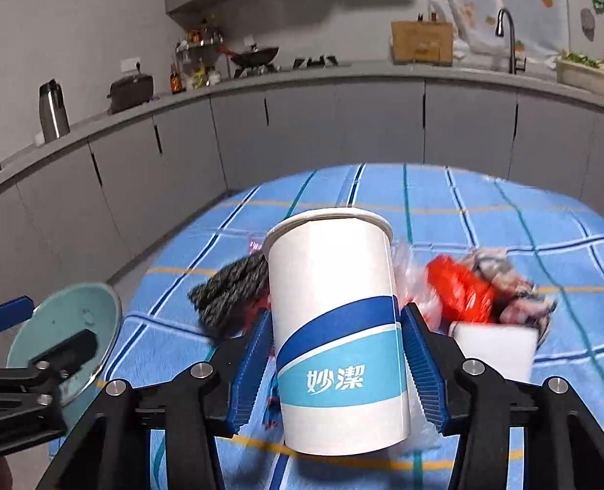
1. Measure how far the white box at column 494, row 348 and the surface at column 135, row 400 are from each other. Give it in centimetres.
16.5 cm.
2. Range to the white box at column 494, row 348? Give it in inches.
5.2 in.
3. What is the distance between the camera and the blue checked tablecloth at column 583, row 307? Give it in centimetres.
18.2 cm.
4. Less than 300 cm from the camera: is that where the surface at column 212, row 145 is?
Yes.
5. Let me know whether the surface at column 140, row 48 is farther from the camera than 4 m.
No.
